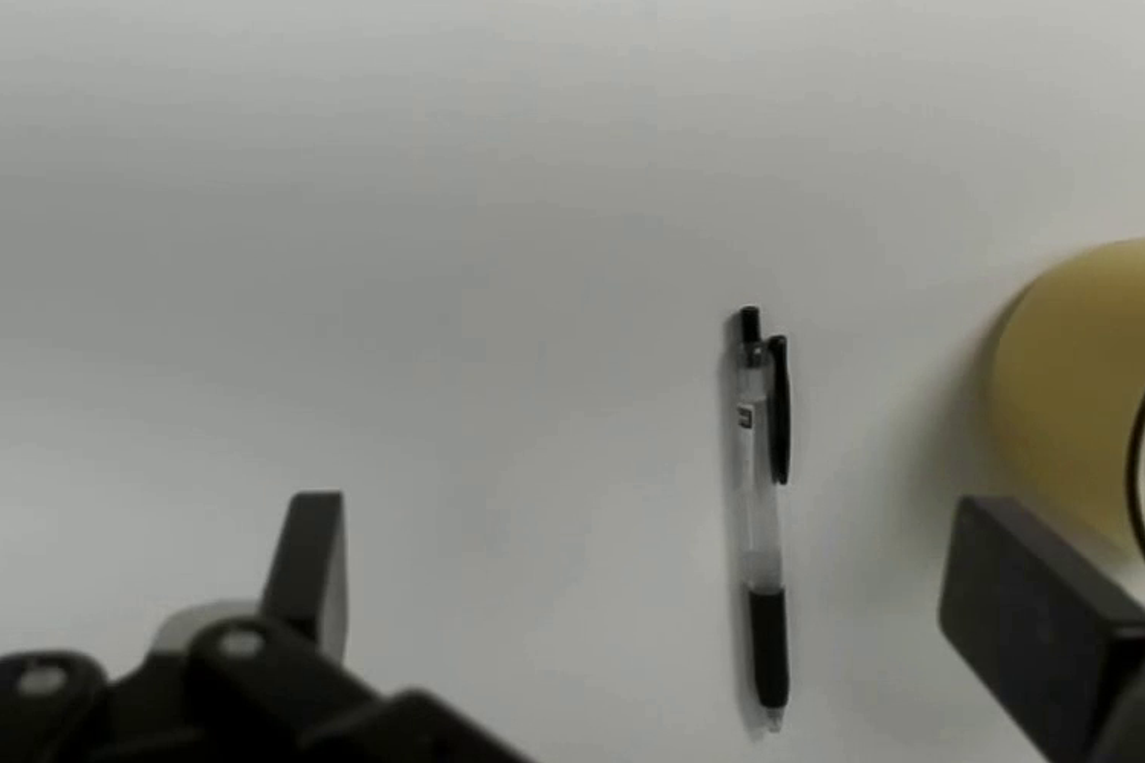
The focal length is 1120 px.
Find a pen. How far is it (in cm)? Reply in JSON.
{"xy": [760, 350], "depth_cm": 33.7}
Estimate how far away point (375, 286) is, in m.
0.336
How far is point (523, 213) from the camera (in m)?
0.331
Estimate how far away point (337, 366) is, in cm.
34.3
